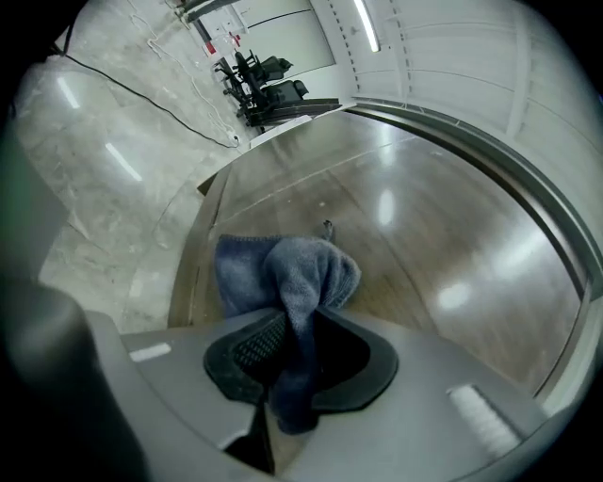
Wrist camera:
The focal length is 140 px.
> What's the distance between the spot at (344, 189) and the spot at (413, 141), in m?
0.18 meters
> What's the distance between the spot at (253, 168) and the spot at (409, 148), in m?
0.35 meters
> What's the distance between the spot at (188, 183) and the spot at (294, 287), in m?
0.65 meters
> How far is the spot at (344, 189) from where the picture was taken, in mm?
176 millimeters
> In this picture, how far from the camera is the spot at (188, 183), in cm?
47 centimeters
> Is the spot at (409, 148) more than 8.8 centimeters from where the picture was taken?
Yes
